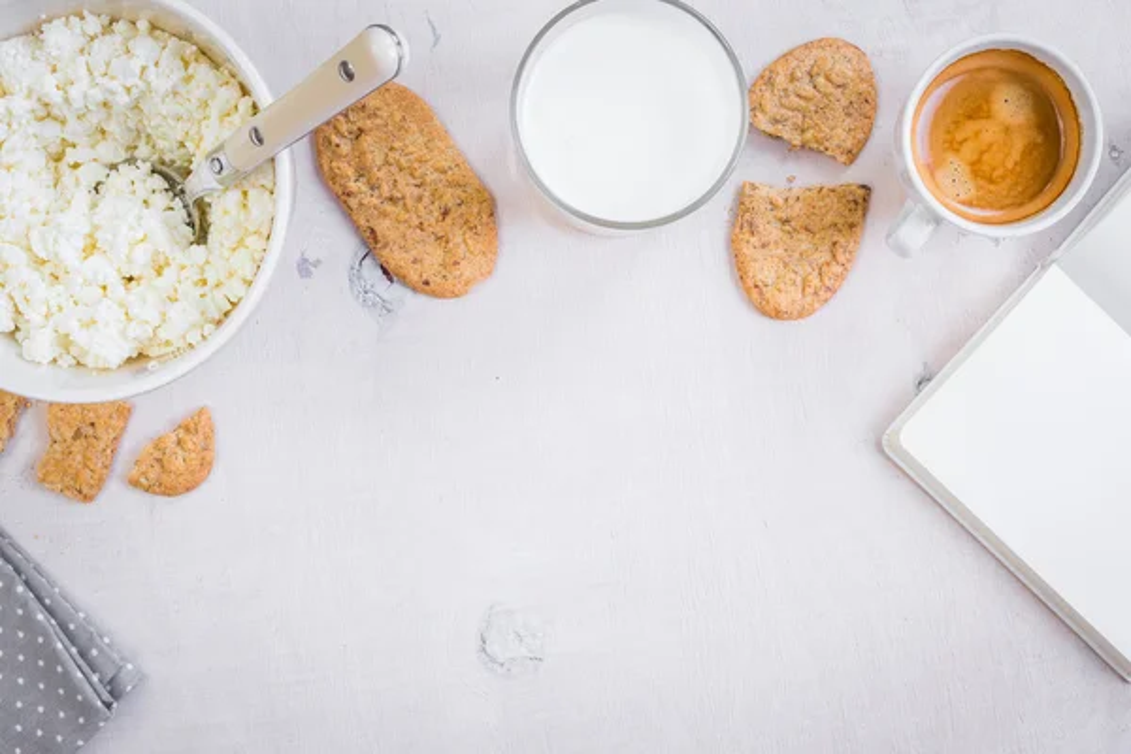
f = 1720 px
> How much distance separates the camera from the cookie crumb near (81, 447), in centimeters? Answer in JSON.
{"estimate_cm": 63.7}
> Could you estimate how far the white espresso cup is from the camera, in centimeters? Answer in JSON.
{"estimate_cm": 60.5}
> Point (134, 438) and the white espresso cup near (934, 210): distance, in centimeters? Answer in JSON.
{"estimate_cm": 30.4}
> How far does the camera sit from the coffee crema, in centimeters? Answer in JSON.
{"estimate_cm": 62.4}
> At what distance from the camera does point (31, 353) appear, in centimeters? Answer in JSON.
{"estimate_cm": 58.0}
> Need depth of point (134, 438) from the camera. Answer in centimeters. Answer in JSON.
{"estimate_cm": 64.5}
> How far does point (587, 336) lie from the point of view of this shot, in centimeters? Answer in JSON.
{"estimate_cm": 64.6}
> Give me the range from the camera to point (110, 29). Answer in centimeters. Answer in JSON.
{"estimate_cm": 59.0}
